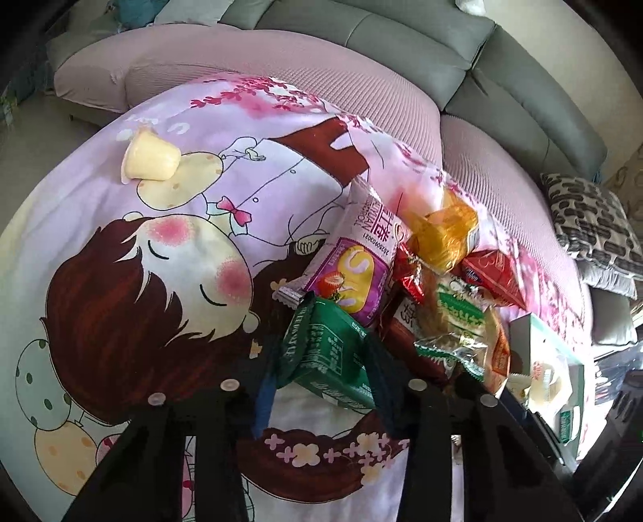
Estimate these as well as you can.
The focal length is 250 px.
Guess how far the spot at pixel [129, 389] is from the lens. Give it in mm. 94 mm
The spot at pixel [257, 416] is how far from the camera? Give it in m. 0.067 m
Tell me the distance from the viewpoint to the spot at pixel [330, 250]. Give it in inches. 5.7 in
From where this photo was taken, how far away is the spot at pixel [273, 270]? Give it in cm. 15.4 cm
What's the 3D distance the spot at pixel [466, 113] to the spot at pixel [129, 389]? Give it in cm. 102.0 cm
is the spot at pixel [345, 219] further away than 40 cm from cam No
